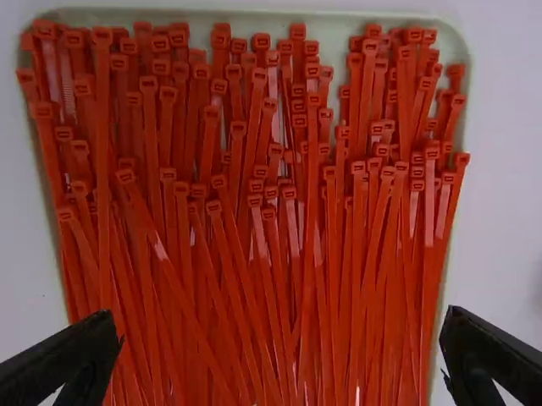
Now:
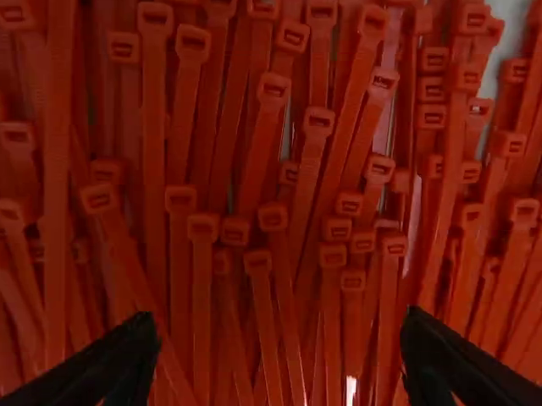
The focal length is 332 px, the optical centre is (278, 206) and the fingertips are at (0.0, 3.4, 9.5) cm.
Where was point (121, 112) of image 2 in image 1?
[133, 131]
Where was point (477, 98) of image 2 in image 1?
[326, 108]
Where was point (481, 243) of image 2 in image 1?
[339, 188]
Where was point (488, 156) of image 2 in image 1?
[335, 139]
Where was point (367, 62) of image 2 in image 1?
[258, 95]
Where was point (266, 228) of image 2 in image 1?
[215, 187]
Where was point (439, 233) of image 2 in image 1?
[311, 184]
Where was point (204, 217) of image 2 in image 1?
[181, 183]
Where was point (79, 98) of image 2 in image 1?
[111, 126]
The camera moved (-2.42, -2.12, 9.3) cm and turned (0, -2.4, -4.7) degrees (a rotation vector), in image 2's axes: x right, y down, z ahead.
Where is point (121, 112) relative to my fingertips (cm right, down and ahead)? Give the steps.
In image 1: (133, 131)
Lens distortion: small
Corrected for the turn = (133, 131) rotated by (0, 2.4, 4.7) degrees = (156, 121)
Parallax in x = 156 - 121 = 35 px
Pixels from centre = 156 - 278 = -122 px
Depth = (focal length * move right - pixels from centre * move ahead) / parallax = (332 * (-2.42) - (-122) * 9.3) / 35 = (-803.44 - (-1134.6)) / 35 = 331.16 / 35 = 9.5 cm
Right of the camera = (x - centre x) * depth / focal length = (121 - 278) * 9.5 / 332 = -4.5 cm
Down from the camera = (y - centre y) * depth / focal length = (112 - 206) * 9.5 / 332 = -2.7 cm
Offset = (right, down, depth) - fingertips = (-4.5, -2.7, 9.5) - (0.0, 3.4, 9.5) = (-4.5, -6.1, 0.0) cm
Between the fingers? no
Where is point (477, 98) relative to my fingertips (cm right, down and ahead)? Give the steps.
In image 1: (326, 108)
Lens distortion: small
Corrected for the turn = (326, 108) rotated by (0, 2.4, 4.7) degrees = (348, 112)
Parallax in x = 348 - 477 = -129 px
Pixels from centre = 348 - 278 = 70 px
Depth = (focal length * move right - pixels from centre * move ahead) / parallax = (332 * (-2.42) - 70 * 9.3) / (-129) = (-803.44 - 651) / (-129) = -1454.44 / (-129) = 11.3 cm
Right of the camera = (x - centre x) * depth / focal length = (477 - 278) * 11.3 / 332 = 6.8 cm
Down from the camera = (y - centre y) * depth / focal length = (98 - 206) * 11.3 / 332 = -3.7 cm
Offset = (right, down, depth) - fingertips = (6.8, -3.7, 11.3) - (0.0, 3.4, 9.5) = (6.8, -7.1, 1.8) cm
Between the fingers? no
